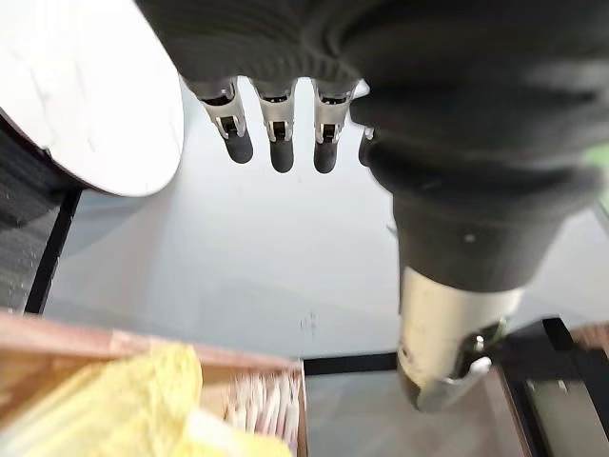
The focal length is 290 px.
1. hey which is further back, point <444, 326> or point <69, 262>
point <69, 262>
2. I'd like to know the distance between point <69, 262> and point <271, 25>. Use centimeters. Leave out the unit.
89.6
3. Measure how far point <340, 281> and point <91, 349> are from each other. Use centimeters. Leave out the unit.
61.4
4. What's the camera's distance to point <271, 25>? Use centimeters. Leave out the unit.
6.1
